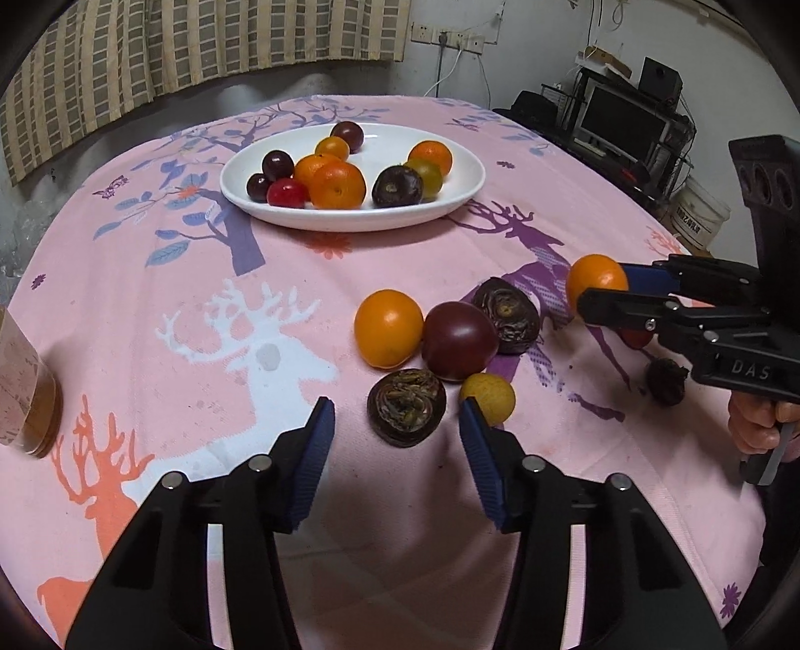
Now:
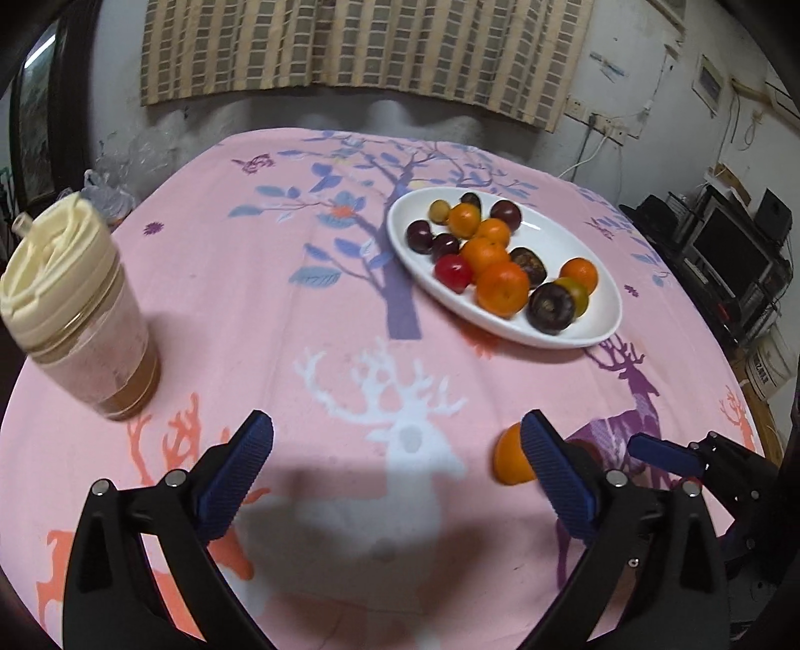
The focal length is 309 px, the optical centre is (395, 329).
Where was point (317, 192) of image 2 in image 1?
[165, 186]
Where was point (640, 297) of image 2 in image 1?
[518, 168]
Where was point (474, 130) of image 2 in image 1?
[324, 85]
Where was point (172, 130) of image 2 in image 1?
[46, 196]
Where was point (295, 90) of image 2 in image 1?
[143, 110]
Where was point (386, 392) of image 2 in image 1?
[236, 322]
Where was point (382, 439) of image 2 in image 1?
[240, 367]
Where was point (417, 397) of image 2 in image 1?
[268, 315]
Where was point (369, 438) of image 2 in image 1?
[228, 370]
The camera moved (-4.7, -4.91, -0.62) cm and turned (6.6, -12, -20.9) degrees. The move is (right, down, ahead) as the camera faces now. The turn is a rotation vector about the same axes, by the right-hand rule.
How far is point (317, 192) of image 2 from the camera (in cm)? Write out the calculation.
In image 1: (165, 186)
Lens distortion: too large to triangulate
Depth ~ 33.3 cm
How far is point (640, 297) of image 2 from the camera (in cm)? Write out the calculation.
In image 1: (518, 168)
Lens distortion: too large to triangulate
Depth ~ 32.6 cm
